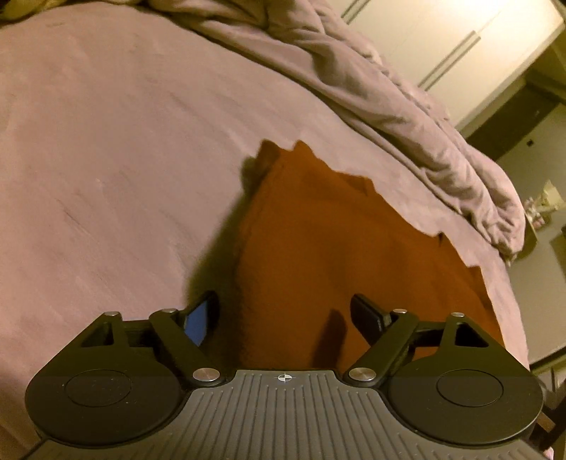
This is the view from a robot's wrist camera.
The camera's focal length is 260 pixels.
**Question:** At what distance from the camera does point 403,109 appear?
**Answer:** About 18.5 inches.

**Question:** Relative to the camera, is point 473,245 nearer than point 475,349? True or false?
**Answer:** false

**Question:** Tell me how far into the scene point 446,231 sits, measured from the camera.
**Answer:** Its depth is about 17.9 inches.

